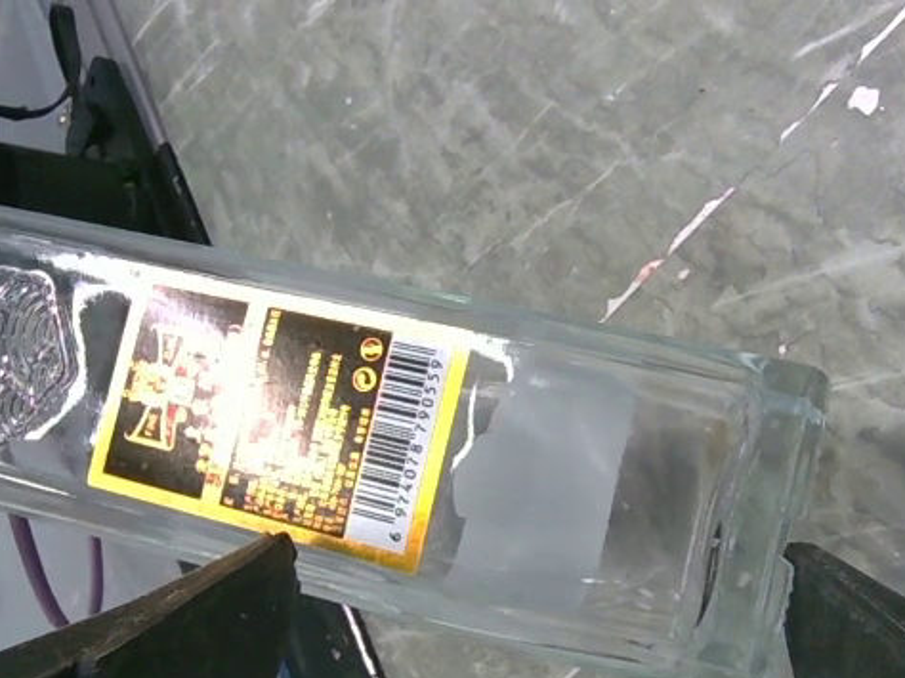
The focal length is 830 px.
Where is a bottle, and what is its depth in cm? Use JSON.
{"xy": [524, 472], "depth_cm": 14.2}
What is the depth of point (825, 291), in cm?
20.1
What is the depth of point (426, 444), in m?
0.147
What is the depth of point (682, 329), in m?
0.228
